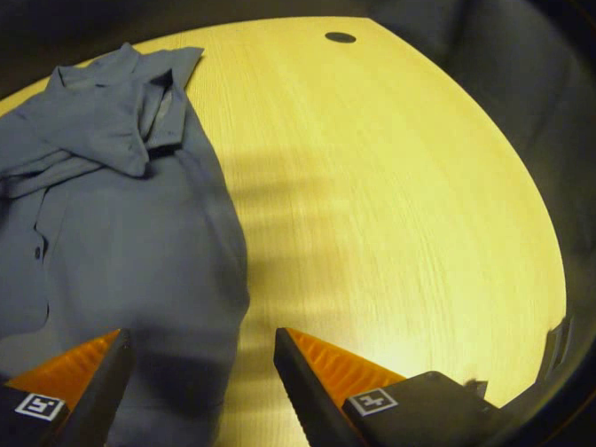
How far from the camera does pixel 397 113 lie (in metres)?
0.305

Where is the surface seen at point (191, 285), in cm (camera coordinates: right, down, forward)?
(-7.8, 5.4, 19.9)

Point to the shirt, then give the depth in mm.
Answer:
[104, 243], 209 mm

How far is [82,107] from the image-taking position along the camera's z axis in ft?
0.974

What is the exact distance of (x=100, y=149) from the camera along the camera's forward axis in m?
0.217

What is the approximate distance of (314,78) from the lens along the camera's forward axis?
0.331m

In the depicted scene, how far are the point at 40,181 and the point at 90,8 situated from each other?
0.388 metres

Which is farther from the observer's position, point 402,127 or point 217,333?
point 402,127

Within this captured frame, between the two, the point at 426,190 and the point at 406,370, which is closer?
the point at 406,370

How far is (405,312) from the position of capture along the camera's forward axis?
8.05 inches

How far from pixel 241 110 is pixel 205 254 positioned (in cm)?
19.5

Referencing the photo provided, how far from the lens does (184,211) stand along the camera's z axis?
0.228 m

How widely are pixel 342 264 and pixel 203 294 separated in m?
0.109

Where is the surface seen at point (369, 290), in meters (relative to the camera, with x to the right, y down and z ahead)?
(0.058, 0.057, 0.212)

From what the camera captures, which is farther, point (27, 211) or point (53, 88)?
point (53, 88)

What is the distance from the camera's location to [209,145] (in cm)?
25.1

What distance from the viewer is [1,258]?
18.2 cm

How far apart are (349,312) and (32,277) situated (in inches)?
11.51
